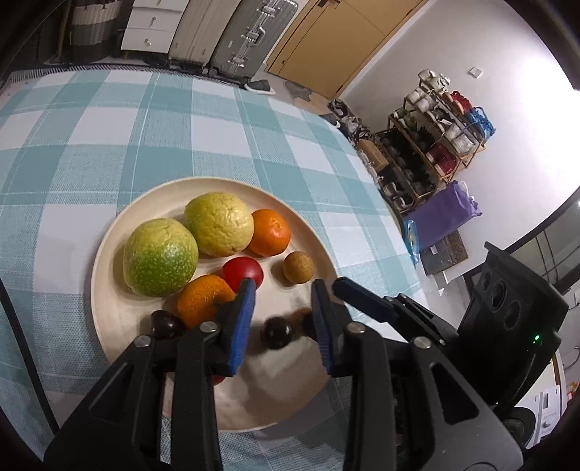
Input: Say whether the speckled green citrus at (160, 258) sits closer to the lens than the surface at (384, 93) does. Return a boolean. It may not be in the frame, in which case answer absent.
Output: True
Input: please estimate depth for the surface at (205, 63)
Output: Approx. 138.9 cm.
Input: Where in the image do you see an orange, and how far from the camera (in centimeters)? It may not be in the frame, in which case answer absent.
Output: (271, 233), 20.1 cm
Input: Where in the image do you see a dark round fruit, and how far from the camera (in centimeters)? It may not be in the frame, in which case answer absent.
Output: (276, 332), 14.9 cm
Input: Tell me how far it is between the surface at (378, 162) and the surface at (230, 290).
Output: Approx. 178.0 cm.
